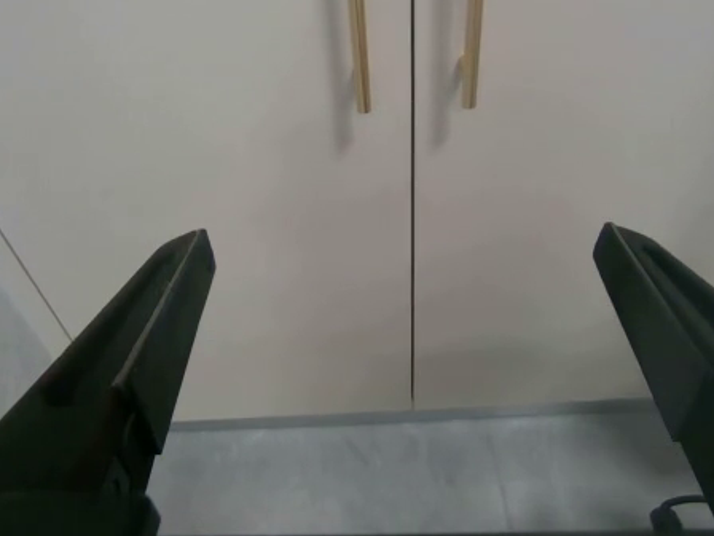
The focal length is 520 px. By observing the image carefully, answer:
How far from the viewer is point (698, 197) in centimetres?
53.0

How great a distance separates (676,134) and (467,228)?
21.5 cm

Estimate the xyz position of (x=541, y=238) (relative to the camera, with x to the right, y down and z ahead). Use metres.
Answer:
(0.201, -0.032, 0.561)

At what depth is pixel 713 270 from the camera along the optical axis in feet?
1.953

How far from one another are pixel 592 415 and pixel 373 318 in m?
0.390

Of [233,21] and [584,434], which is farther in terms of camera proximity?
[584,434]

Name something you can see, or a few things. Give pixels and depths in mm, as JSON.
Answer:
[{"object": "closed cabinet doors", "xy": [579, 214], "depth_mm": 541}]

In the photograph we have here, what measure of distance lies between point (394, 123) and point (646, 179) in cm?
26.5

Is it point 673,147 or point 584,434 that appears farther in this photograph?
point 584,434

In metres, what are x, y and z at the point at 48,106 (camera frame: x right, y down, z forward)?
(-0.269, -0.142, 0.457)

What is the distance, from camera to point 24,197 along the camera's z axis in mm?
517

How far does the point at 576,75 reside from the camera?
0.443m

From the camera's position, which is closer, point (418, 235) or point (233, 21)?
point (233, 21)

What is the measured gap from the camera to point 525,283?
60.3cm

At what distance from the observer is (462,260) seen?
1.902ft

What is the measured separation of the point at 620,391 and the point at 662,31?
0.528 m

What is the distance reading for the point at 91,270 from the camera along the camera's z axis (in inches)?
22.85

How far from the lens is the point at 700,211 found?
54.2cm
